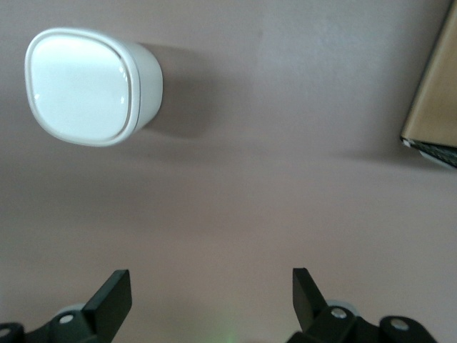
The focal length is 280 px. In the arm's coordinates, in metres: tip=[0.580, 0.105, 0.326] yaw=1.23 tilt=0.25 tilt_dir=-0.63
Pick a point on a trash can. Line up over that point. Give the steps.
Trash can: pixel (88, 86)
Spot straight below the gripper: (240, 133)
Error right in the image: about -0.167 m
Error up in the image: about 0.088 m
Image right, in the arm's axes = (cos(yaw), sin(yaw)) = (cos(1.23), sin(1.23)) = (0.334, 0.942)
Image up, in the arm's axes = (-sin(yaw), cos(yaw)) = (-0.942, 0.334)
Move = error right * image right + error up * image up = -0.167 * (0.334, 0.942) + 0.088 * (-0.942, 0.334) = (-0.139, -0.128) m
New position = tip + move = (0.580, 0.105) + (-0.139, -0.128) = (0.441, -0.023) m
Distance to move = sqrt((-0.139)^2 + (-0.128)^2) = 0.189 m
Already lined up (within 0.02 m)? 0.189 >= 0.02, so no
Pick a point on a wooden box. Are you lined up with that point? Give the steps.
Wooden box: pixel (433, 101)
Spot straight below the gripper: (240, 133)
Error right in the image: about 0.288 m
Error up in the image: about 0.052 m
Image right, in the arm's axes = (cos(yaw), sin(yaw)) = (cos(1.23), sin(1.23)) = (0.334, 0.942)
Image up, in the arm's axes = (-sin(yaw), cos(yaw)) = (-0.942, 0.334)
Move = error right * image right + error up * image up = 0.288 * (0.334, 0.942) + 0.052 * (-0.942, 0.334) = (0.047, 0.289) m
New position = tip + move = (0.580, 0.105) + (0.047, 0.289) = (0.627, 0.394) m
Distance to move = sqrt(0.047^2 + 0.289^2) = 0.293 m
Lined up (within 0.02 m)? 0.293 >= 0.02, so no
